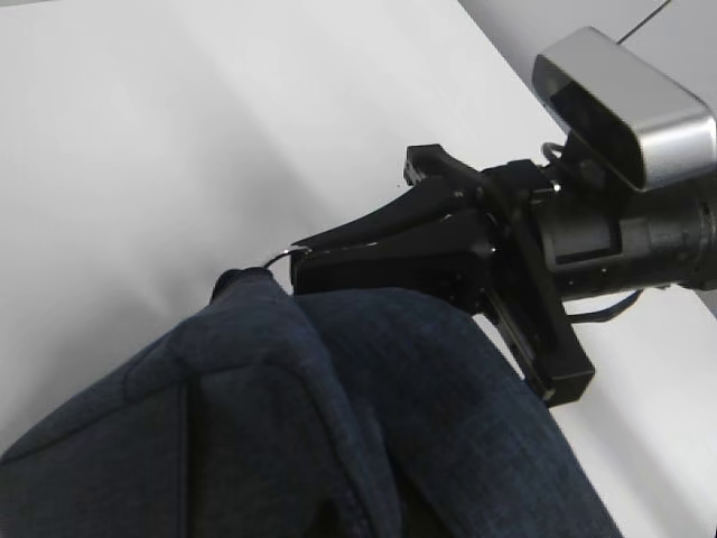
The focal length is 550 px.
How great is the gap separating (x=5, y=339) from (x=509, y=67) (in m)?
0.628

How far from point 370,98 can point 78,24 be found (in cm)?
26.2

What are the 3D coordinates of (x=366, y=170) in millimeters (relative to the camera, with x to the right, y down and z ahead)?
(8, -74, 510)

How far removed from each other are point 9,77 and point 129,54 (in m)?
0.089

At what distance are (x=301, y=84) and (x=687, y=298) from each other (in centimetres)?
51.1

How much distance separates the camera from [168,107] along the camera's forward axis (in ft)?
1.431

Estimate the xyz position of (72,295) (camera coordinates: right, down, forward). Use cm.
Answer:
(-17.7, 2.8, 34.5)

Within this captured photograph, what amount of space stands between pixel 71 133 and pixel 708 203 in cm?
38.6

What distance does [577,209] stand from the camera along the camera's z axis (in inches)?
9.63

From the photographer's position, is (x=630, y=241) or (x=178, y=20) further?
(x=178, y=20)

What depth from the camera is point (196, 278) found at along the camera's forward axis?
15.25 inches

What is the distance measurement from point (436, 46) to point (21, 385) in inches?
21.41

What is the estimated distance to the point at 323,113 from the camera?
0.515 m

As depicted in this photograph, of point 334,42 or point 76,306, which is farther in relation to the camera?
point 334,42

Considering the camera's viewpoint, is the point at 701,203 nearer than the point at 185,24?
Yes

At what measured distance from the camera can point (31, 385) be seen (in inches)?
12.34

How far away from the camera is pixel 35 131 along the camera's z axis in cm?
37.4

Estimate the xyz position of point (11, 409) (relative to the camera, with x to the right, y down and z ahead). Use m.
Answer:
(-0.189, 0.087, 0.303)

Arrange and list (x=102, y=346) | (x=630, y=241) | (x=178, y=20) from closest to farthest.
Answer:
(x=630, y=241) → (x=102, y=346) → (x=178, y=20)

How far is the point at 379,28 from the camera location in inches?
24.19

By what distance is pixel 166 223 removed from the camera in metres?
0.394

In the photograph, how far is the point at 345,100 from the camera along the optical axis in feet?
1.762

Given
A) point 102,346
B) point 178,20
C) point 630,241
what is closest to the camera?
point 630,241
